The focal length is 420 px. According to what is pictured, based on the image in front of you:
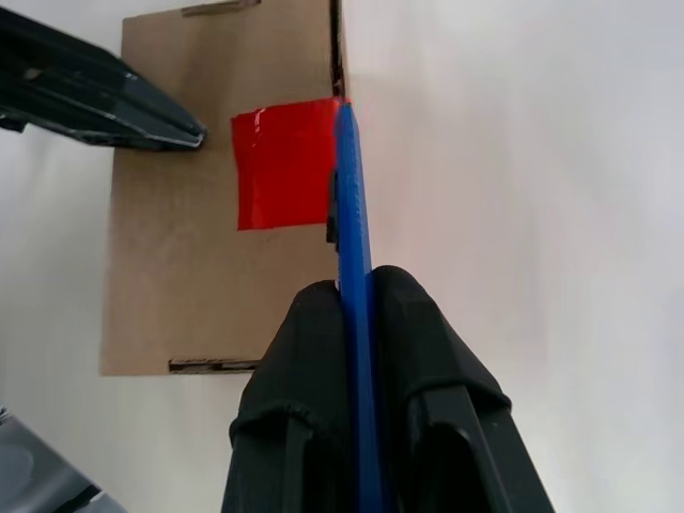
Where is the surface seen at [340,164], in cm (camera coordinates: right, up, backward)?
(0.2, 2.0, -9.8)

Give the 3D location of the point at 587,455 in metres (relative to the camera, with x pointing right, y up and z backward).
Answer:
(0.106, -0.085, -0.170)

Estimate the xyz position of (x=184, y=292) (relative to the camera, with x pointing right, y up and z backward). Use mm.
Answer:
(-50, -14, -144)

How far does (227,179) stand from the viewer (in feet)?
0.479

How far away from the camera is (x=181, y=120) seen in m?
0.140

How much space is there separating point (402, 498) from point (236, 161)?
0.116 m

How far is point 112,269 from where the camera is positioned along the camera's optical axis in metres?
0.148

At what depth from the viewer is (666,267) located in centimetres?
17.6

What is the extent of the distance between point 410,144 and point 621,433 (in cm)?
15.5

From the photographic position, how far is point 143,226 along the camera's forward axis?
0.149 meters

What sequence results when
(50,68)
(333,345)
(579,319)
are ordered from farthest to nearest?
(579,319), (50,68), (333,345)

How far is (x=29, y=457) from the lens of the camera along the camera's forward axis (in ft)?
1.167

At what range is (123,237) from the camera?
14.9cm

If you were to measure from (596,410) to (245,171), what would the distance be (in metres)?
0.171

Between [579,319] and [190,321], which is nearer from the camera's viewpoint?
[190,321]

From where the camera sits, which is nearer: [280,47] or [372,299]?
[372,299]

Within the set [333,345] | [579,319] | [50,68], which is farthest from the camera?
[579,319]

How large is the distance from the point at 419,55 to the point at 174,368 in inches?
7.26

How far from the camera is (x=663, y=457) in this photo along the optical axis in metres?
0.165

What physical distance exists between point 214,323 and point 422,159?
0.124 meters

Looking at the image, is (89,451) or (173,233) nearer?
(173,233)

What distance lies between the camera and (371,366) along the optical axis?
6.7cm
